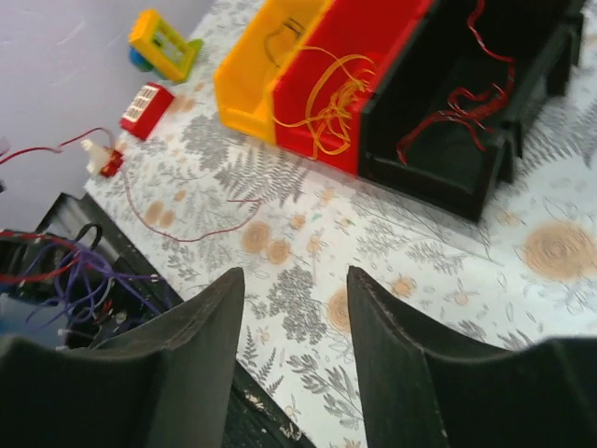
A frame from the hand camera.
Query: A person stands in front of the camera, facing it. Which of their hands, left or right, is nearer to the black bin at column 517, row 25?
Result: left
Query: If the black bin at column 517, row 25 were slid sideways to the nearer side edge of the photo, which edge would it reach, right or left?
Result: right
